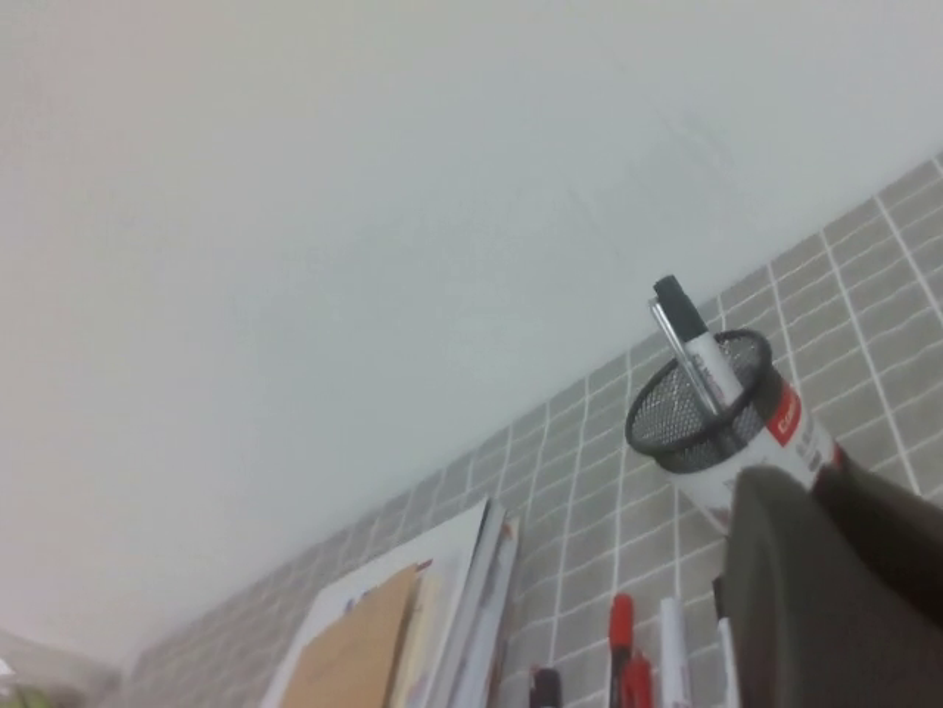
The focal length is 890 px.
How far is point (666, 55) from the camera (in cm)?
69.8
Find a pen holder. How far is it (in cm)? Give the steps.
Location: (763, 428)
Edges: (668, 471), (792, 388)
Size in the image = √((792 − 668)² + (471 − 388)²) = 149 px
Physical size ≈ 7.5 cm
Depth = focal length × physical size / size in the image = 890 × 7.5 / 149 = 44.8 cm
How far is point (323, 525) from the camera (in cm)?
102.9
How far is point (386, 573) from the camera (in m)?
0.68
